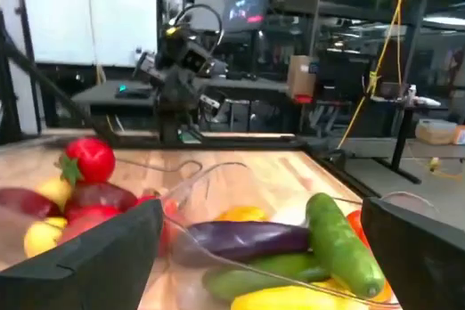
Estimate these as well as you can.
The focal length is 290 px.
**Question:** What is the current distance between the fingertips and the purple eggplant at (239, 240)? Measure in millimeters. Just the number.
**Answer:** 176

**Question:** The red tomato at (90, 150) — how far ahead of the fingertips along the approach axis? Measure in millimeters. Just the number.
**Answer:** 271

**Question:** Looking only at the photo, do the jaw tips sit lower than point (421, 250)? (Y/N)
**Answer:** N

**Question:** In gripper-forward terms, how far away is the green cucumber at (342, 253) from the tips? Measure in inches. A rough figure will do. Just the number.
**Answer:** 3

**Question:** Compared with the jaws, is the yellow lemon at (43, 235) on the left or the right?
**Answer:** left

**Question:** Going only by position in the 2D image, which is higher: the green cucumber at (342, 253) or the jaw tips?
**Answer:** the jaw tips

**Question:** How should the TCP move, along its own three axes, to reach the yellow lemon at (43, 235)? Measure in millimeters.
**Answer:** left 214, down 120, forward 155

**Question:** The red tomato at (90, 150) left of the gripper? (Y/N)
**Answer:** Y

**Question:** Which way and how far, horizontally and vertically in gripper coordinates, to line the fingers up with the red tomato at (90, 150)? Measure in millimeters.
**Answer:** left 211, down 66

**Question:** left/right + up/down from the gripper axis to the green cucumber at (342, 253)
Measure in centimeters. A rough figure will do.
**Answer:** right 7, down 9

